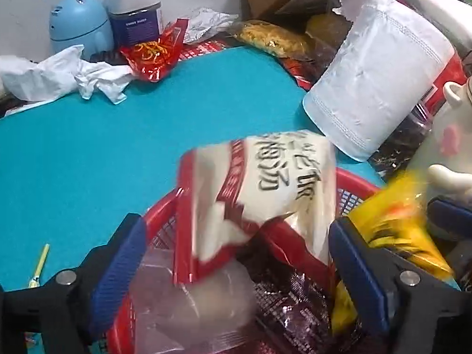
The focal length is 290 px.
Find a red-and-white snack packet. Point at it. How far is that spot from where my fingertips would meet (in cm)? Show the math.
Where the fingertips would meet: at (234, 217), depth ≈ 13.1 cm
Red-and-white snack packet: at (260, 195), depth ≈ 12.1 cm
Forward = object depth - fingertip depth = 12.1 - 13.1 = -1.0 cm
Right of the fingertips ≈ 1.1 cm
Down from the fingertips ≈ -1.2 cm
Distance = √(forward² + right² + down²) = √((-1.0)² + 1.1² + (-1.2)²) = 1.9 cm
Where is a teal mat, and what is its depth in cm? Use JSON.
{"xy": [70, 143], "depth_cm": 26.4}
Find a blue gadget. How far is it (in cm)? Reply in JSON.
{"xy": [77, 24], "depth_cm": 29.3}
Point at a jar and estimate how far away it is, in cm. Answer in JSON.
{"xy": [134, 9], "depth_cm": 32.4}
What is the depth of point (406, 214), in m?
0.131
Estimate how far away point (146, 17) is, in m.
0.338
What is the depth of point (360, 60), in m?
0.214
